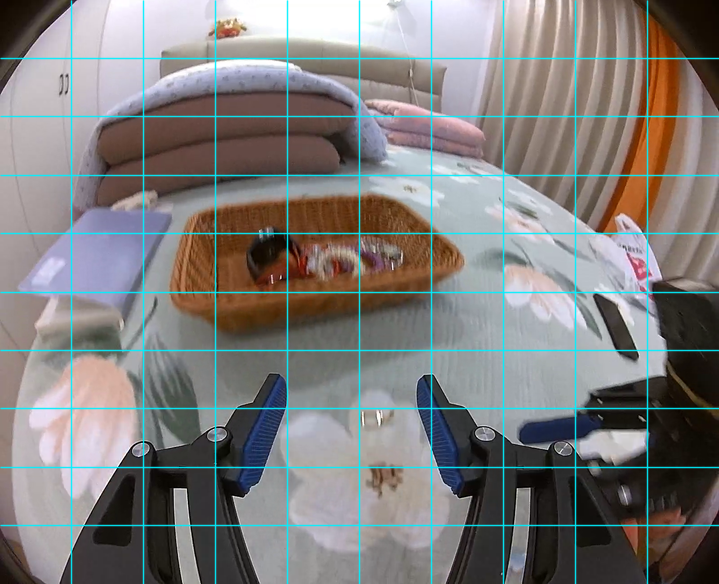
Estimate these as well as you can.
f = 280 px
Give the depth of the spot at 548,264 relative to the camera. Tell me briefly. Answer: Depth: 448 millimetres.
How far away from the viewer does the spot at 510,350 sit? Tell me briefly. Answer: Approximately 271 millimetres.
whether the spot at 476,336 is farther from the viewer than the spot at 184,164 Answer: No.
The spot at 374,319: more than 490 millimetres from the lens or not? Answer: No.
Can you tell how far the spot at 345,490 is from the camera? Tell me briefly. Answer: Roughly 159 millimetres from the viewpoint.
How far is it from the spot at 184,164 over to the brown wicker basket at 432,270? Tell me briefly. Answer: The distance is about 552 millimetres.
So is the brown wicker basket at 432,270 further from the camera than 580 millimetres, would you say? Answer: No.
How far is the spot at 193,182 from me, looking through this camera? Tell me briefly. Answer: It's 493 millimetres away.
